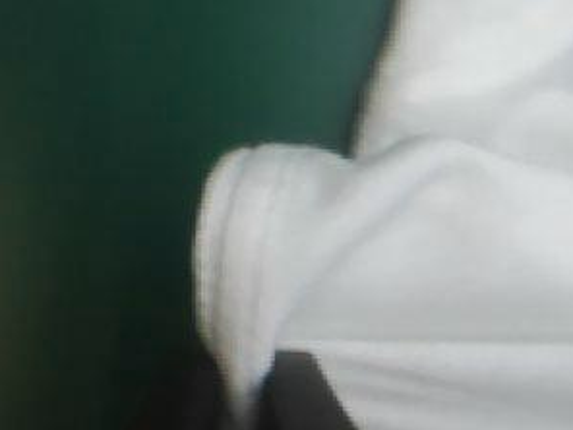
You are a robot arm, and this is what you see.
[request] Is point <496, 277> nearer the camera than point <302, 403>, or is it the reverse?
[reply] point <302, 403>
[request] Give me the range from the camera to point <320, 88>.
[reply] ~17.6 cm
[request] How far apart are point <320, 88> and point <153, 124> in real space, point to point?
[reply] ~3.1 cm
[request] I want to know how far point <463, 175> is from the camera.
[reply] ~16.1 cm
[request] Measure point <496, 277> to point <463, 175>, straight line.
[reply] ~1.8 cm
